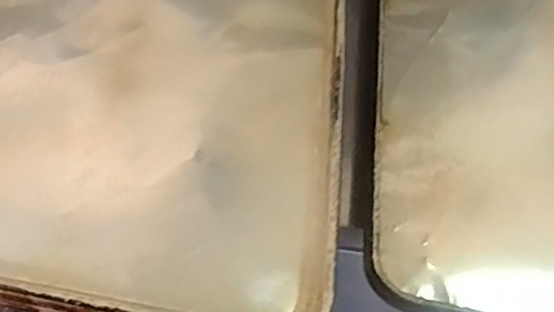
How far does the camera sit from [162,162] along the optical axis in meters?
0.46

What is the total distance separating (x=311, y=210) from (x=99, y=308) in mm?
183

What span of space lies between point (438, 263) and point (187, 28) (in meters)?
0.33

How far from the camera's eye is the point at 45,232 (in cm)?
40.4

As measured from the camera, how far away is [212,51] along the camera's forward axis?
522mm

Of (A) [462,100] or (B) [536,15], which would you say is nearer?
(A) [462,100]

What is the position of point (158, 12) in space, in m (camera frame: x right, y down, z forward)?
(-0.123, -0.148, 0.541)

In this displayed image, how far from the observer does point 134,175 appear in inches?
17.60

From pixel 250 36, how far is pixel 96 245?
25.5 centimetres

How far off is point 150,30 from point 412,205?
319 mm

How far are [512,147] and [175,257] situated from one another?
40.7cm

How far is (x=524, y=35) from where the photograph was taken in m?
0.75

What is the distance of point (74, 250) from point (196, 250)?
0.10 meters

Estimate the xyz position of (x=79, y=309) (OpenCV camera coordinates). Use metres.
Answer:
(-0.141, 0.110, 0.369)

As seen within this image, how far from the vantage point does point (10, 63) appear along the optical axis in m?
0.48

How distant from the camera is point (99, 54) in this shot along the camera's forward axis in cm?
50.8

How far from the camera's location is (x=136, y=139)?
466 mm

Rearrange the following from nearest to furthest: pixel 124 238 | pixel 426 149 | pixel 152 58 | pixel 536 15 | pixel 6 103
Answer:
pixel 124 238
pixel 6 103
pixel 152 58
pixel 426 149
pixel 536 15

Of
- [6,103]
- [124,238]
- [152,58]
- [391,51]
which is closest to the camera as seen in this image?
[124,238]

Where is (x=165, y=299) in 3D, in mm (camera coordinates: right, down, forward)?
(-85, 108, 405)

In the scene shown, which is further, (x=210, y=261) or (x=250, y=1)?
(x=250, y=1)

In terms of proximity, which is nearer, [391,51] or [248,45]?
[248,45]

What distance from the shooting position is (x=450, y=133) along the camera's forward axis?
659mm
